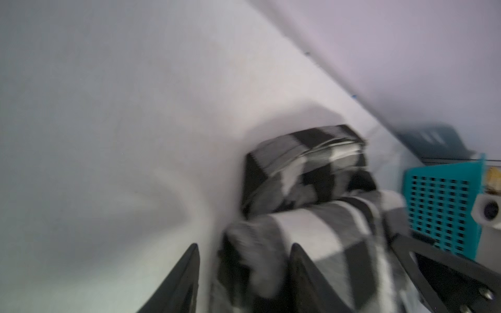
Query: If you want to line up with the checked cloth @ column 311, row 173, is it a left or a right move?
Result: Right
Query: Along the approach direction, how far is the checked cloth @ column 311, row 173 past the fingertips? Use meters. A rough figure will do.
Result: Around 0.07 meters
